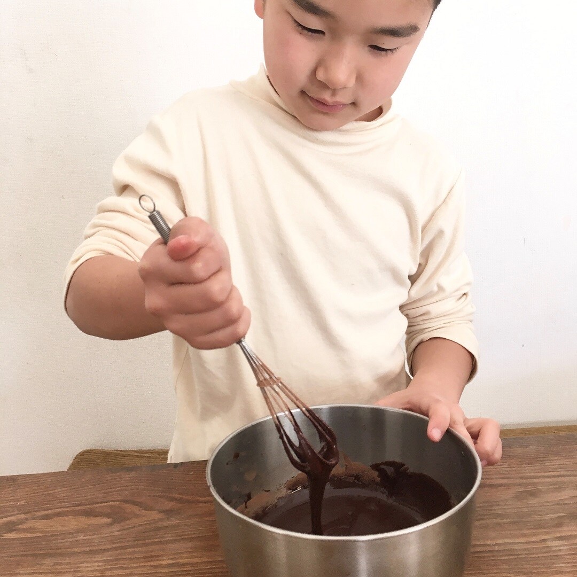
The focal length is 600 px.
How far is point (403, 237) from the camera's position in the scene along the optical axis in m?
0.84

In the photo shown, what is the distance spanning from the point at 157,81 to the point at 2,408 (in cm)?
79

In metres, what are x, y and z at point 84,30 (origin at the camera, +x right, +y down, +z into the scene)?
(-0.37, -0.47, 1.11)

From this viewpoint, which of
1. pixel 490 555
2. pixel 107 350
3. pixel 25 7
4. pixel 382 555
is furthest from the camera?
pixel 107 350

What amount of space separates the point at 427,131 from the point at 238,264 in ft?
2.08

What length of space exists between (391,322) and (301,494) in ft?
1.17

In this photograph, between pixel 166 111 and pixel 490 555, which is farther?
pixel 166 111

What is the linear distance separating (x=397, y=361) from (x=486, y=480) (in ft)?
0.91

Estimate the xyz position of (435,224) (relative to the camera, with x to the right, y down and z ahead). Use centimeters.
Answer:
(21, -9, 85)

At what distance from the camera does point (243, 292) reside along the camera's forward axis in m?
0.81

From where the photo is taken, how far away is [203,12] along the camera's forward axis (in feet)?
3.68

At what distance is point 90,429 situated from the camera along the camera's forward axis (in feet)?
4.48

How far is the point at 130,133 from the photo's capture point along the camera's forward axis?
117cm

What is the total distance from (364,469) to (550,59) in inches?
40.2

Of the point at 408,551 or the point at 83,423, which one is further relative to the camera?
the point at 83,423

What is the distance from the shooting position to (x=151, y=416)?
136 centimetres

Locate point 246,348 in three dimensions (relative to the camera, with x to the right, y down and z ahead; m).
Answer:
(-0.03, 0.05, 0.49)

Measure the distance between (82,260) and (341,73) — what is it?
13.1 inches

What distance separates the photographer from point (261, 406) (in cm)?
80

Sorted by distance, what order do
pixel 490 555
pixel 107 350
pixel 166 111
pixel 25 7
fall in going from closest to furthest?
pixel 490 555
pixel 166 111
pixel 25 7
pixel 107 350

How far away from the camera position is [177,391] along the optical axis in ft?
2.77

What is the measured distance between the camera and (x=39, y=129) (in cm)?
115
